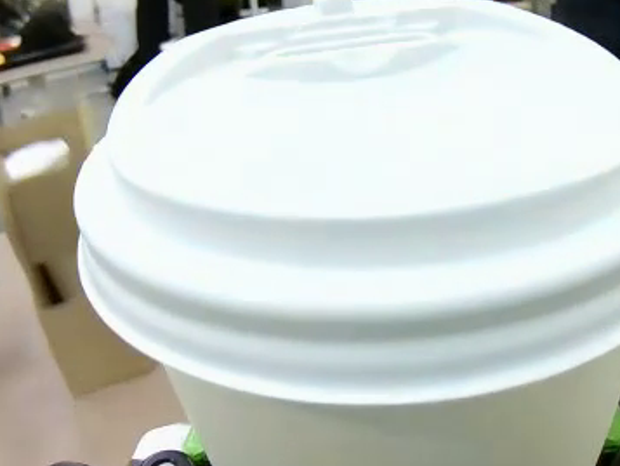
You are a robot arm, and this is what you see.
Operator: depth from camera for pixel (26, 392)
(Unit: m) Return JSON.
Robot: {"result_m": 0.54}
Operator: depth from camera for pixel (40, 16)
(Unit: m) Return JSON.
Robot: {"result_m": 1.91}
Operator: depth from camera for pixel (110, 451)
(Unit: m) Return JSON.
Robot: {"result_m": 0.47}
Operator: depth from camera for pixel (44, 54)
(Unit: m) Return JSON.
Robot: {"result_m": 1.92}
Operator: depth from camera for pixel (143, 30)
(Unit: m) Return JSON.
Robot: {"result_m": 4.42}
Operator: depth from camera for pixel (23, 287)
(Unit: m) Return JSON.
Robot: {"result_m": 0.70}
